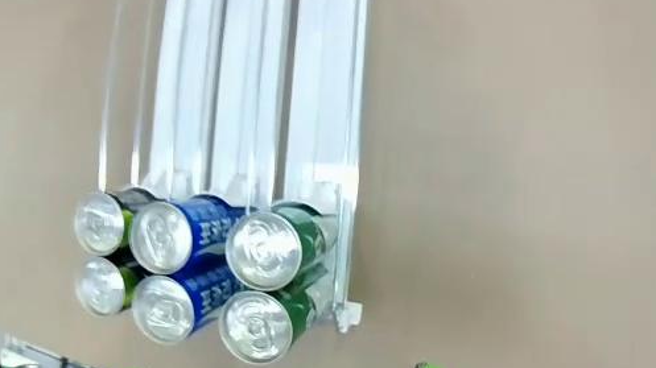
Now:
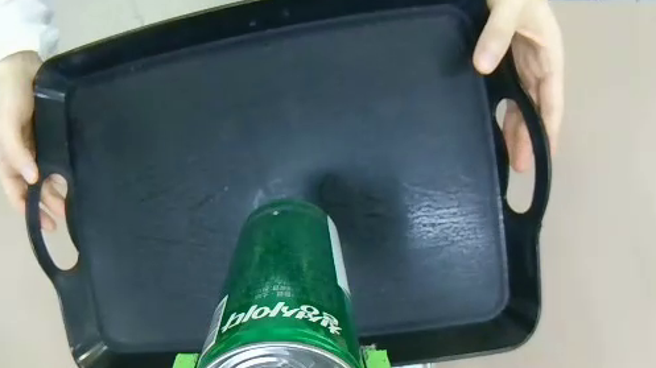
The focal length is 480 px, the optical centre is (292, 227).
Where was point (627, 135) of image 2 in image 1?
out of view
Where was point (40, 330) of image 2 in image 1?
out of view
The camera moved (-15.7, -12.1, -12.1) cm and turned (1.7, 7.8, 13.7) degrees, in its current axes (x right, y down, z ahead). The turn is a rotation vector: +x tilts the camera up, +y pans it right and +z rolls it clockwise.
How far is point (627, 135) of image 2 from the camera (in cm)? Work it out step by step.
Same point in image 1: out of view, so can't triangulate
Estimated depth ≈ 49.0 cm
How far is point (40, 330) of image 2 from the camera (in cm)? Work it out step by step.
Same point in image 1: out of view, so can't triangulate
Estimated depth ≈ 63.8 cm
